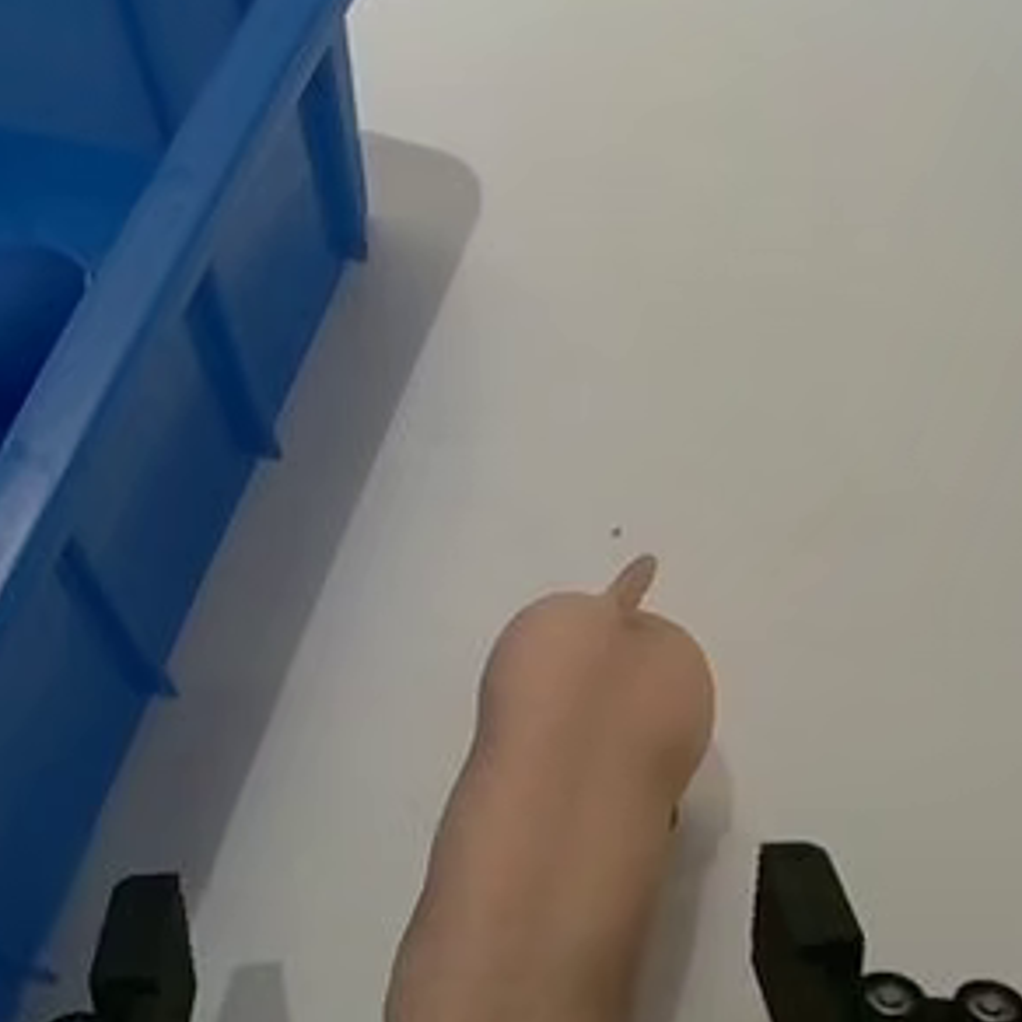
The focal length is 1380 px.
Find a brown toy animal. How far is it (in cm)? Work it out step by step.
Location: (596, 701)
Endpoints: (433, 858), (641, 941)
Size in pixels = sqrt((641 - 433)^2 + (941 - 858)^2) = 224 px
Physical size: about 2.6 cm
Distance = focal length * physical size / size in pixels = 1380 * 2.6 / 224 = 16.0 cm
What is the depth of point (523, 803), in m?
0.161
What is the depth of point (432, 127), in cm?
28.1
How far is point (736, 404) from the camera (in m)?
0.242
